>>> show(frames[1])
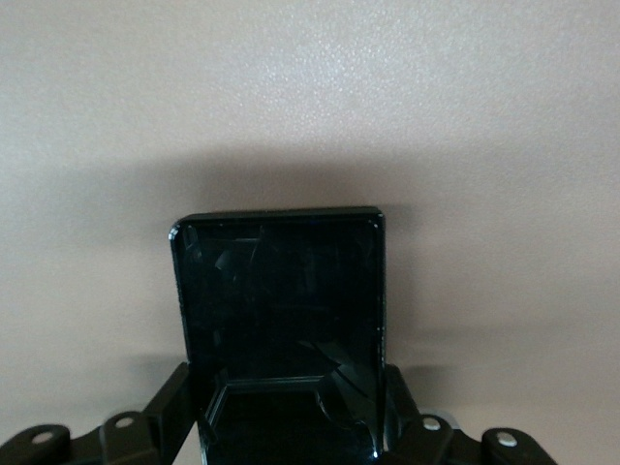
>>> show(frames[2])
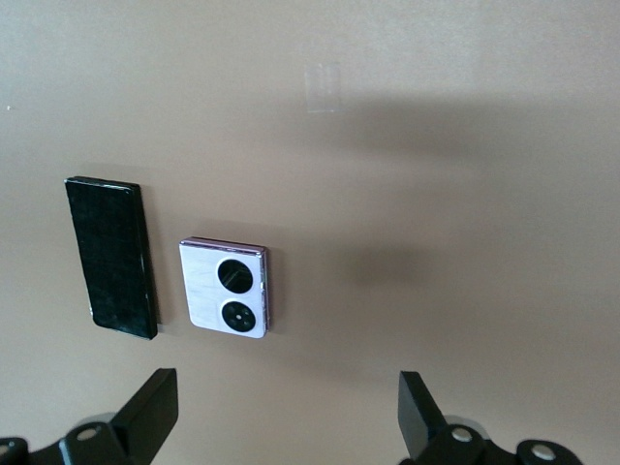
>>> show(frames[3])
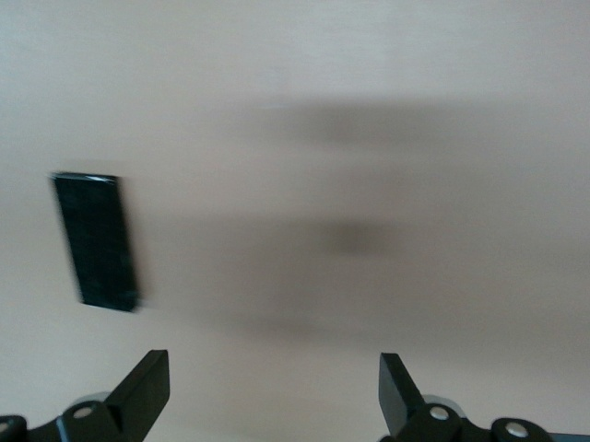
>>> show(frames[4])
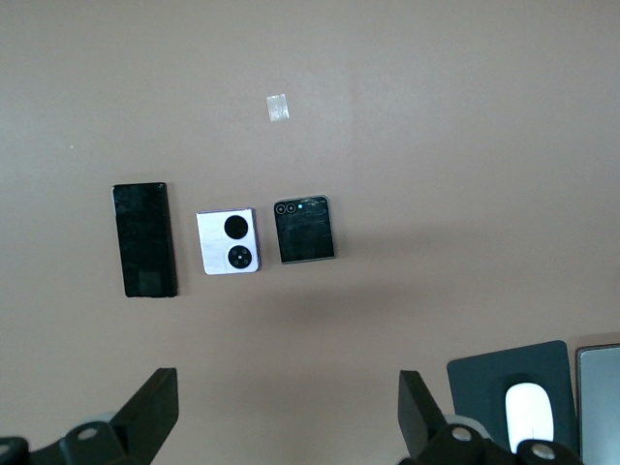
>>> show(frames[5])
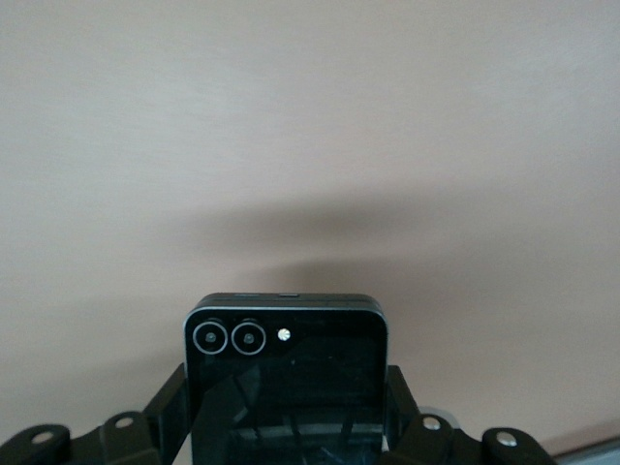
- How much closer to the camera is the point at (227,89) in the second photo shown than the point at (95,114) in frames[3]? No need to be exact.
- 63 mm
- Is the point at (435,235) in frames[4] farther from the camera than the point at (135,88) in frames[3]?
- yes
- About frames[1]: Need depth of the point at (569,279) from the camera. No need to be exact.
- 131 mm
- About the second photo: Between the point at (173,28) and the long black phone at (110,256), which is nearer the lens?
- the point at (173,28)
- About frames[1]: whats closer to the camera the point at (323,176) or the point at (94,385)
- the point at (323,176)
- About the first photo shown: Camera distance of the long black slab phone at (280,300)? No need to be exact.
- 126 mm
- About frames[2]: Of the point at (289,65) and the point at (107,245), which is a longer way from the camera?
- the point at (107,245)
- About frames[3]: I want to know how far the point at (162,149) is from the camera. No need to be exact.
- 327 mm
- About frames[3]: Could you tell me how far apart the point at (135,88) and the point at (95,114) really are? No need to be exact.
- 51 mm
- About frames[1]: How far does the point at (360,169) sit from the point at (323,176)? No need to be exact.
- 13 mm
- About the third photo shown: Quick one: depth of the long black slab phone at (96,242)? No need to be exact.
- 372 mm
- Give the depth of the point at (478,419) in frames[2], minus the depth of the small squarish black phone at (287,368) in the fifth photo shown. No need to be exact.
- 185 mm
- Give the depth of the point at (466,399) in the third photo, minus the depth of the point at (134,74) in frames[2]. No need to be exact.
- 101 mm
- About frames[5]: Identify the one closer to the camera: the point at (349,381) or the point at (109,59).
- the point at (349,381)
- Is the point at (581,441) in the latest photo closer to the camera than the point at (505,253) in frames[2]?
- no
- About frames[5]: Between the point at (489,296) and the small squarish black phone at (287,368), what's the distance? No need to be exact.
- 204 mm
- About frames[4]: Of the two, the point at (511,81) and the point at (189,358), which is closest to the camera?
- the point at (511,81)
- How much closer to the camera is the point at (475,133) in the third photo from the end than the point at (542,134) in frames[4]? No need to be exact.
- 181 mm
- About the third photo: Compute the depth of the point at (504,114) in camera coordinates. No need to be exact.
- 266 mm
